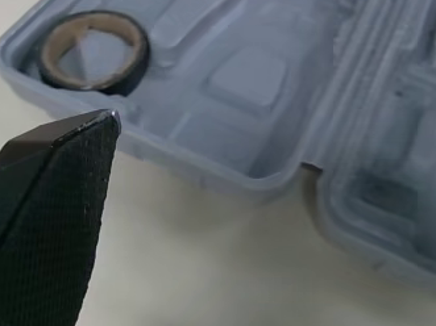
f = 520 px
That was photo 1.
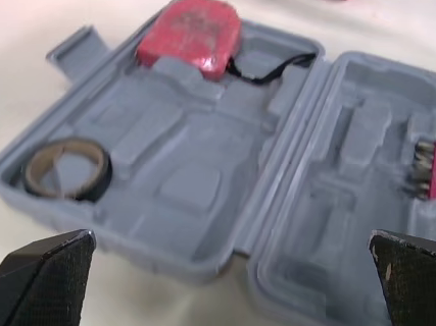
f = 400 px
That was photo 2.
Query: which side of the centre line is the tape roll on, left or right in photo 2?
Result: Left
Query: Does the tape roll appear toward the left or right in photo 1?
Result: Left
